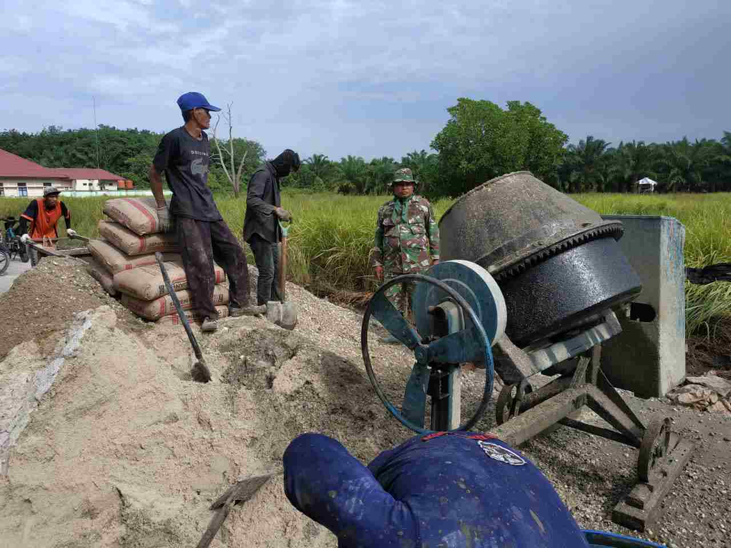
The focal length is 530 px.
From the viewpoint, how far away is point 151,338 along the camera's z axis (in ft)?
13.9

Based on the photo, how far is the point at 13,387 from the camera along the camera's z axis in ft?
10.4

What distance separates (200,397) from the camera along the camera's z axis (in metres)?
3.35

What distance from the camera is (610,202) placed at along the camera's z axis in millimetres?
11648

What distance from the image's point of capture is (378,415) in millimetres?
3527

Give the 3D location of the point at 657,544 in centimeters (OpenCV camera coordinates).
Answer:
(79, 74, 144)

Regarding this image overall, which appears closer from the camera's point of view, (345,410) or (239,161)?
(345,410)

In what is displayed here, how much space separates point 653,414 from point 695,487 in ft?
3.48

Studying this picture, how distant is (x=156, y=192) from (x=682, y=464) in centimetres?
446

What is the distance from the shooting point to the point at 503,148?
1137 inches

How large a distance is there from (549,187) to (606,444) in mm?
1884

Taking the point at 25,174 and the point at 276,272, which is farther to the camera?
the point at 25,174

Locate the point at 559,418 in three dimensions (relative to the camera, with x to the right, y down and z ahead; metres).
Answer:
(1.06, 0.79, 2.88)

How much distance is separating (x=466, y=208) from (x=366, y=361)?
3.28 feet

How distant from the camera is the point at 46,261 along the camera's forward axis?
502cm

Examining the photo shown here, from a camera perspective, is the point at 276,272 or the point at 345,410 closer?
the point at 345,410

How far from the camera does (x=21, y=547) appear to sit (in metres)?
2.30

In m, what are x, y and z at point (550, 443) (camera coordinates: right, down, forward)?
(1.27, 1.16, 3.62)

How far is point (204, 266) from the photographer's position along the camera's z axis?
15.0ft

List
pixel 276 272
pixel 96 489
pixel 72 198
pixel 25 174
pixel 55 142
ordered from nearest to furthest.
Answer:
pixel 96 489
pixel 276 272
pixel 72 198
pixel 25 174
pixel 55 142

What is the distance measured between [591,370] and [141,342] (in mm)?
3146

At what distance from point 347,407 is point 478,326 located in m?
1.61

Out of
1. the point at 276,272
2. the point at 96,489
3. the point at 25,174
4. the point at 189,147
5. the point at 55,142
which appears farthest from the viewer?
the point at 55,142
